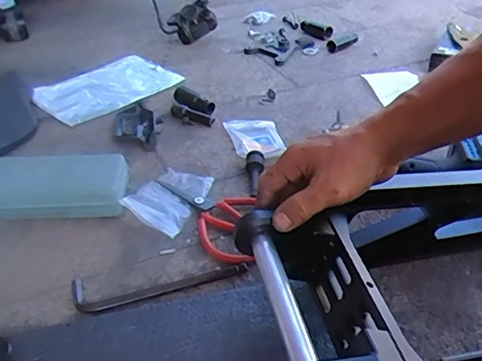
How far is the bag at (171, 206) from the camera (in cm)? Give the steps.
Edge pixels: (211, 176), (168, 236)
True size: about 9.2 cm
Size in pixels = sqrt((211 - 168)^2 + (236 - 176)^2) = 74 px
Focal length: about 500 px
Distance from the camera = focal length * true size / size in pixels = 500 * 9.2 / 74 = 62.2 cm
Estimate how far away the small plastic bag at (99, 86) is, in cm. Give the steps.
Edge pixels: (32, 100), (184, 78)
True size: about 27.1 cm
Size in pixels = sqrt((184 - 32)^2 + (100 - 78)^2) = 154 px
Distance from the camera = focal length * true size / size in pixels = 500 * 27.1 / 154 = 88.0 cm
